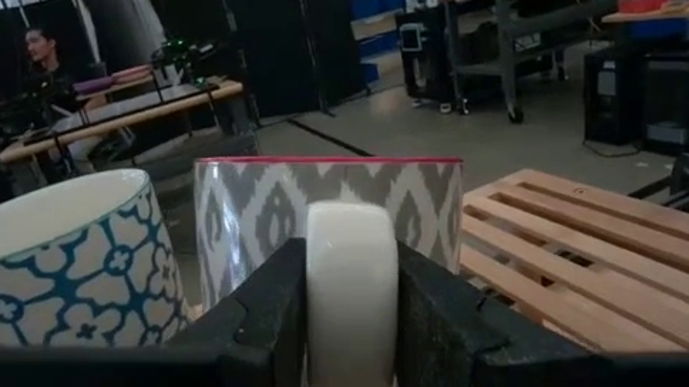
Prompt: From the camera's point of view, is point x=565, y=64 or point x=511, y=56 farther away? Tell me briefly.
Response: That would be point x=565, y=64.

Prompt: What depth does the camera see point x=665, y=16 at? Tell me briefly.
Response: Somewhere near 7.9 ft.

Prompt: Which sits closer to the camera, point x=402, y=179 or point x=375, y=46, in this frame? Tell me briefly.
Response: It's point x=402, y=179.

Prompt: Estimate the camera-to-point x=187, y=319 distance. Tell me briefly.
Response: Estimated at 0.6 ft.

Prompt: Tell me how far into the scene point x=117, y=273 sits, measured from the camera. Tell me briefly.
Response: About 0.5 ft from the camera.

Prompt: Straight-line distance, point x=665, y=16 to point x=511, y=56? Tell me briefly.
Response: About 3.4 ft, straight-line.

